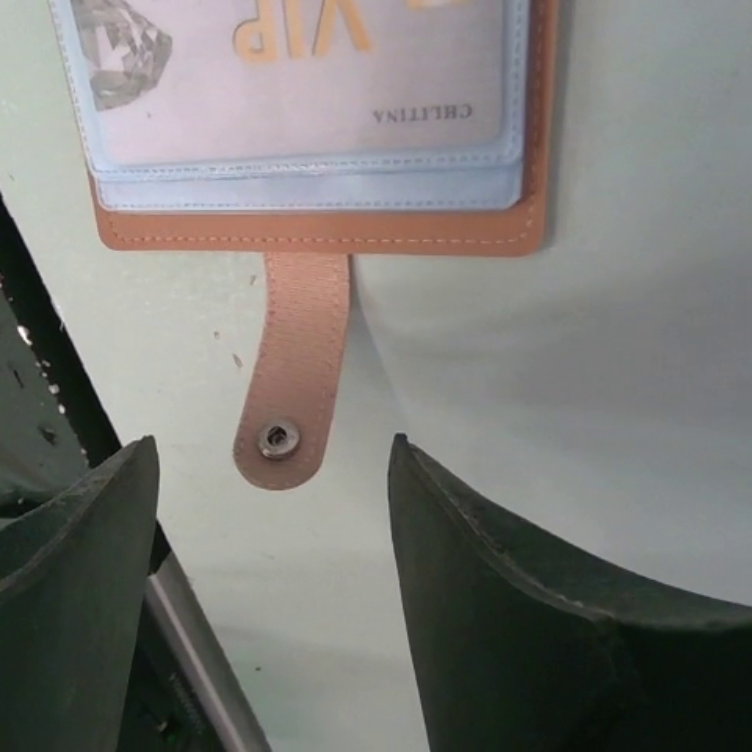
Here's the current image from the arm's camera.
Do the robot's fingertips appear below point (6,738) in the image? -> no
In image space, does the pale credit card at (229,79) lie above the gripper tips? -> yes
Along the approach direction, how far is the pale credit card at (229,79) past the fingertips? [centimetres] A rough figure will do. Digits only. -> 5
